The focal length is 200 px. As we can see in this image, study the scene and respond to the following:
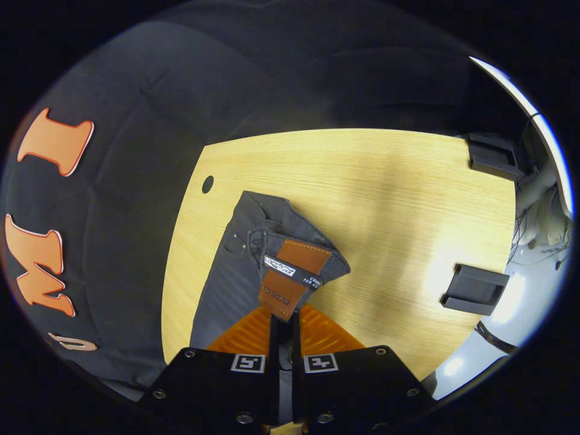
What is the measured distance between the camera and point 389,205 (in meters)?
0.229

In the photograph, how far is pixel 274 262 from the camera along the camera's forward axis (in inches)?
5.51

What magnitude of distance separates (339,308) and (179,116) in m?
0.641

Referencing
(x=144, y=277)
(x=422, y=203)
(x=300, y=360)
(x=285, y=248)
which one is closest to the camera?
(x=300, y=360)

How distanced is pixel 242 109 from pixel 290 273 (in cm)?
71.1

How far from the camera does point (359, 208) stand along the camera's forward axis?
0.827 feet

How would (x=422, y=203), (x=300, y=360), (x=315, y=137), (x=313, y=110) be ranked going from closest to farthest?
(x=300, y=360), (x=422, y=203), (x=315, y=137), (x=313, y=110)

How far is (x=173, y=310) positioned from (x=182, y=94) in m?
0.750

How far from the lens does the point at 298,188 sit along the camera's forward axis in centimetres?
31.8

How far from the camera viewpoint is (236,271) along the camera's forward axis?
0.331 meters

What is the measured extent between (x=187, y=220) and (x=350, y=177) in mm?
452

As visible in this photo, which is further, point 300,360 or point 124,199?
point 124,199

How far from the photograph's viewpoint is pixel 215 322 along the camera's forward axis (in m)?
0.330

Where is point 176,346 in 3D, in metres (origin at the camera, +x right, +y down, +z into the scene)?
(-0.380, 0.495, 0.428)

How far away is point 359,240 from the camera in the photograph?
241 millimetres

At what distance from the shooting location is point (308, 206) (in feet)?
0.976

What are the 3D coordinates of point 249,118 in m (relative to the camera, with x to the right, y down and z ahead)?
(-0.149, -0.436, 0.645)

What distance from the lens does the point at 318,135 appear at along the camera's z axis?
0.324m

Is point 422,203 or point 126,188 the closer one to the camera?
point 422,203

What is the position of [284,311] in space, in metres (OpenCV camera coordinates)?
(-0.003, 0.070, 0.114)

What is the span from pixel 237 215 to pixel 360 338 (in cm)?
32.1

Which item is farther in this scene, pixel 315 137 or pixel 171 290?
pixel 171 290

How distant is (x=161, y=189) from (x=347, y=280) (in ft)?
1.764
